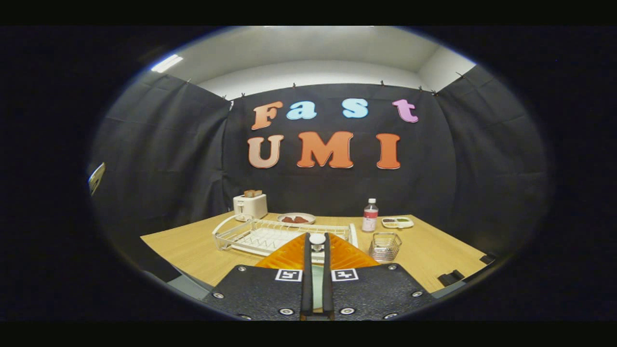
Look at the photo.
The bottle at (369, 215) sits 61 cm from the camera.
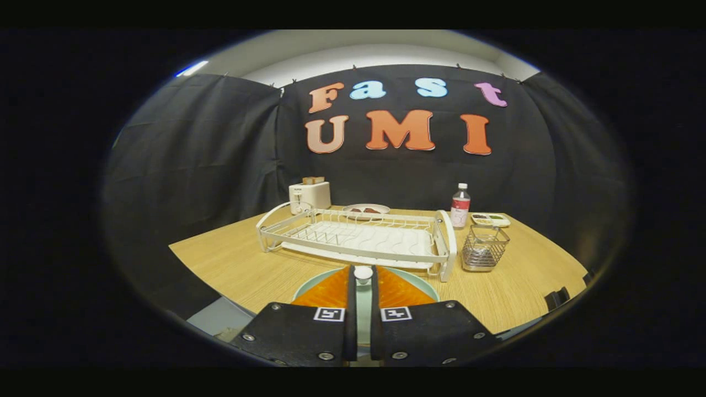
The spot at (285, 213) sits 82 cm from the camera.
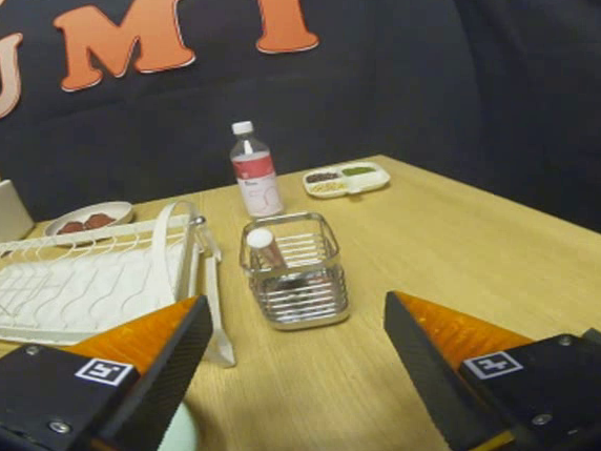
The divided snack tray at (346, 180) sits 62 cm from the camera.
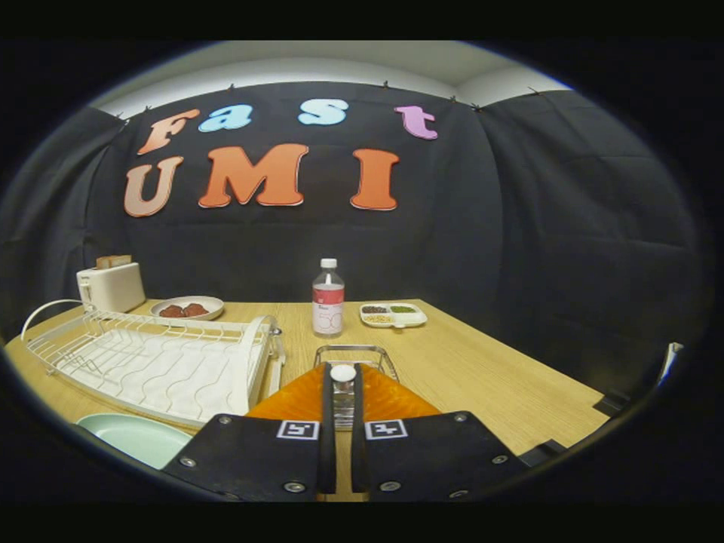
The spot at (170, 323) sits 32 cm from the camera.
